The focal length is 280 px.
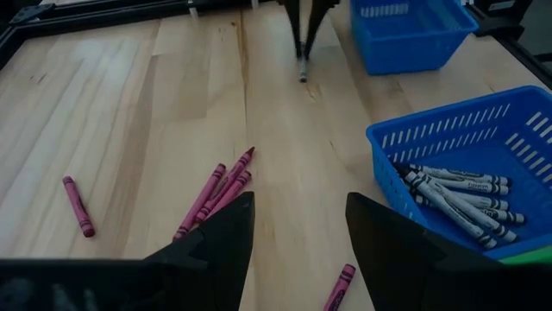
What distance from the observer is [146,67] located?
0.40 metres

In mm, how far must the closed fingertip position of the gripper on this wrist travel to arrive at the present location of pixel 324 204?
141

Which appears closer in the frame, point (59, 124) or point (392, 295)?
point (392, 295)

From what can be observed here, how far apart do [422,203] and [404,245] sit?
0.612 feet

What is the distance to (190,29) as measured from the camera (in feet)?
1.49

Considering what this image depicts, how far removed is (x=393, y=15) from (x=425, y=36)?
0.14 meters

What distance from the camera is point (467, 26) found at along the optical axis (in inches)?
11.67

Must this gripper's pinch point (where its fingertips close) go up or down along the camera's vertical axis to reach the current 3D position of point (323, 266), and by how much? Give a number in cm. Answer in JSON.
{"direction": "down", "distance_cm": 6.4}

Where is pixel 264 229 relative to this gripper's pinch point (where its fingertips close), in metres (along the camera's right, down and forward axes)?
(-0.021, 0.041, 0.128)

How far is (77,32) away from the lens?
19.30 inches

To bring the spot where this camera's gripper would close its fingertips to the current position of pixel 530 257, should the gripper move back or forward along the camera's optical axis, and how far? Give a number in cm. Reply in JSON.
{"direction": "forward", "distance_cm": 4.3}

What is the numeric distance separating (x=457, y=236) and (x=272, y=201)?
15.1cm

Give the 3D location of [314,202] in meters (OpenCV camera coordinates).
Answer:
(0.032, 0.039, 0.247)

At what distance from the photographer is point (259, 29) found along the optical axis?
1.419ft

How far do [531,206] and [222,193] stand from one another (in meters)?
0.26

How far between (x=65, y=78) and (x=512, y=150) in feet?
1.83

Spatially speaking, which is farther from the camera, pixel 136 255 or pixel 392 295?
pixel 136 255

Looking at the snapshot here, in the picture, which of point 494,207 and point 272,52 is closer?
point 494,207

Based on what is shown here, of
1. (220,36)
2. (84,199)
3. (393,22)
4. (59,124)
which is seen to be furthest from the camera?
(220,36)

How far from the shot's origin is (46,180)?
0.29m

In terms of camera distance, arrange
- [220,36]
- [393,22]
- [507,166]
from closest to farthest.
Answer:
1. [507,166]
2. [393,22]
3. [220,36]

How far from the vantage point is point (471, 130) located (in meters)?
0.25

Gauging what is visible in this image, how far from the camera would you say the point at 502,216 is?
215mm

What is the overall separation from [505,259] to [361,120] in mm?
180

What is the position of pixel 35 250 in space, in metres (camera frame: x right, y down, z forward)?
(-0.215, 0.082, 0.246)

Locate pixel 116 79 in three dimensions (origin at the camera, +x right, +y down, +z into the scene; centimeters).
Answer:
(-22.8, -11.2, 39.2)

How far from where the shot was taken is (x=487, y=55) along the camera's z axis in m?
0.34
